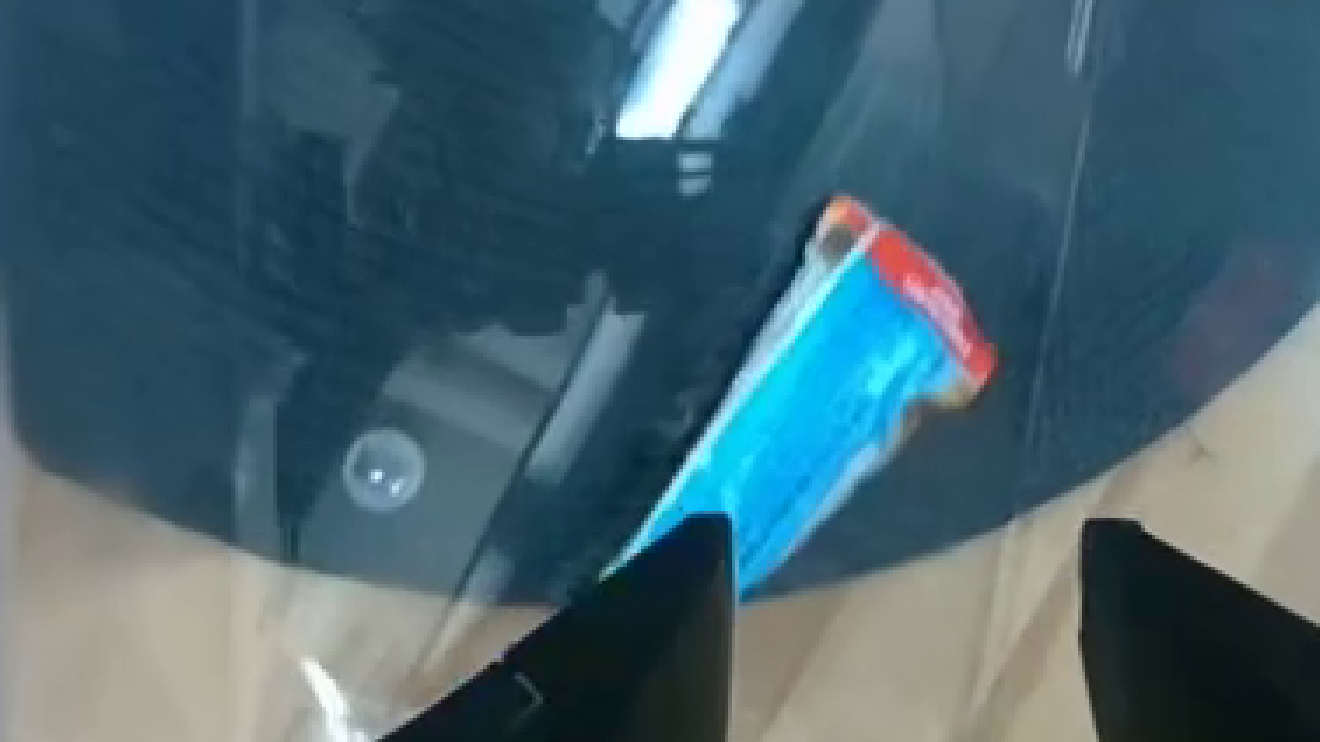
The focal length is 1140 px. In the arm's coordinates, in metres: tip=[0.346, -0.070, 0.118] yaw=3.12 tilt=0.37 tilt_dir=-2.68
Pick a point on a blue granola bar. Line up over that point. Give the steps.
Blue granola bar: pixel (849, 393)
Where the gripper would land: (672, 374)
Offset right in the image: about 0.023 m
Offset up in the image: about 0.000 m
Image right, in the arm's axes = (cos(yaw), sin(yaw)) = (cos(3.12), sin(3.12)) = (-1.000, 0.022)
Image up, in the arm's axes = (-sin(yaw), cos(yaw)) = (-0.022, -1.000)
Move = offset right * image right + offset up * image up = 0.023 * (-1.000, 0.022) + 0.000 * (-0.022, -1.000) = (-0.023, 0.001) m
Target = tip + move = (0.346, -0.070) + (-0.023, 0.001) = (0.323, -0.069) m
Length of the move = sqrt((-0.023)^2 + 0.001^2) = 0.023 m
Lined up already (within 0.02 m)? 0.023 >= 0.02, so no
